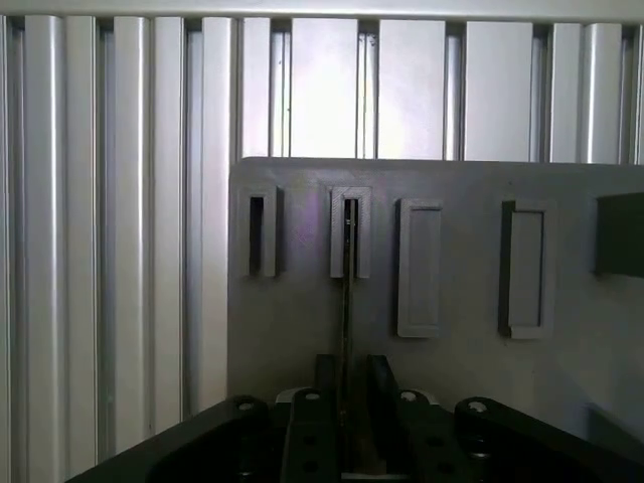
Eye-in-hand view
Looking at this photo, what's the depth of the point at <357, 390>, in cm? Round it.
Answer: 17 cm or so.
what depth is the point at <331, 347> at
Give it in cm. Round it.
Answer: I'd say 17 cm.
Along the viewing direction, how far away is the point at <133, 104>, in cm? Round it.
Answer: It's 18 cm away.
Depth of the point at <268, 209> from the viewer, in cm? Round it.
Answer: About 15 cm.
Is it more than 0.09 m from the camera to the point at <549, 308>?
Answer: yes
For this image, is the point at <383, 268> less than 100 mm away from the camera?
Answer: no
